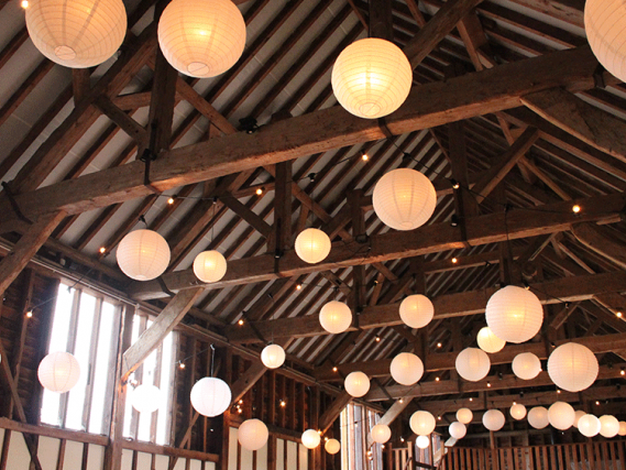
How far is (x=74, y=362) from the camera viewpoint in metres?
5.99

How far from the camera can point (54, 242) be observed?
7200 mm

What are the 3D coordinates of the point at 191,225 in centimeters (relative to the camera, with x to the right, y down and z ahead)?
(-156, -13, 808)

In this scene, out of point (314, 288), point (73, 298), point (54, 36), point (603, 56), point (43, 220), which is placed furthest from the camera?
point (314, 288)

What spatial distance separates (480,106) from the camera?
4.29 m

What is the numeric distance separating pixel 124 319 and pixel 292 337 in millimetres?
2508

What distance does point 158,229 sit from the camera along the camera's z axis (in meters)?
8.06

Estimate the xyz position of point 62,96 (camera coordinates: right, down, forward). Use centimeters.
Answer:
(-251, -139, 628)

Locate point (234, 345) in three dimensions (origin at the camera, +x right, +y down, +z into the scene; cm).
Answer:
(-128, 181, 1027)

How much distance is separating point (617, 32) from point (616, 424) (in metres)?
10.4

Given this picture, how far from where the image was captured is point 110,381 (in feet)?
25.6

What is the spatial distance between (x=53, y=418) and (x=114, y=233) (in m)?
2.23

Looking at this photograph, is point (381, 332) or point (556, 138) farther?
point (381, 332)

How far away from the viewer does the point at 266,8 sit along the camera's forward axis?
22.8 ft

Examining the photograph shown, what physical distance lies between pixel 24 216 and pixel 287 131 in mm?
2859

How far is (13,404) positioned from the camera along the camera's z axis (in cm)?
653

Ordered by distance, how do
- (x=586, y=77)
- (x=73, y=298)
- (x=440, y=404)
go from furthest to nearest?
(x=440, y=404)
(x=73, y=298)
(x=586, y=77)

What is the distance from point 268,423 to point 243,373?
62.0 inches

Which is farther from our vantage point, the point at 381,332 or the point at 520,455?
the point at 520,455

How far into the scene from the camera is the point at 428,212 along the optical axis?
4.70m

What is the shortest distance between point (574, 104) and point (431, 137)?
623 centimetres

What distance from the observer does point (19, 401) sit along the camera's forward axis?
6565 mm

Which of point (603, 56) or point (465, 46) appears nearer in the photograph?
point (603, 56)
